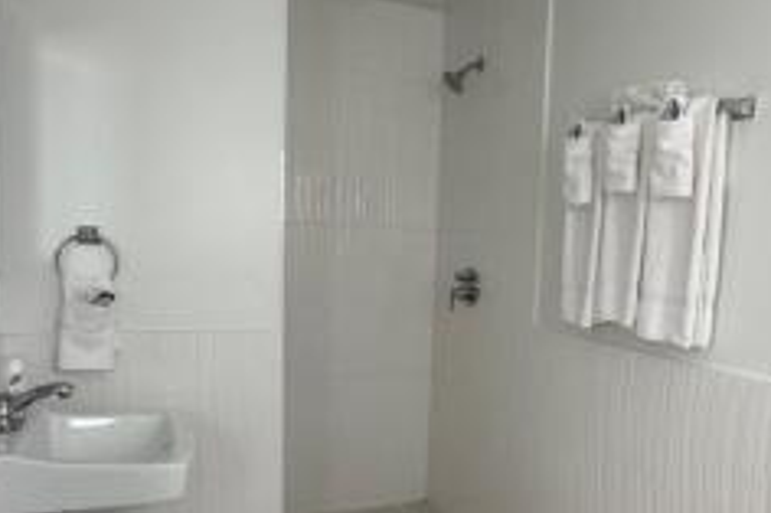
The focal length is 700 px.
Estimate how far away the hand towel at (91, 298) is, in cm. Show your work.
Edges: (88, 242), (87, 373)
Actual size ≈ 36.1 cm
Apparent size = √((88 − 87)² + (373 − 242)²) = 131 px
Depth = focal length × actual size / apparent size = 700 × 36.1 / 131 = 192.9 cm
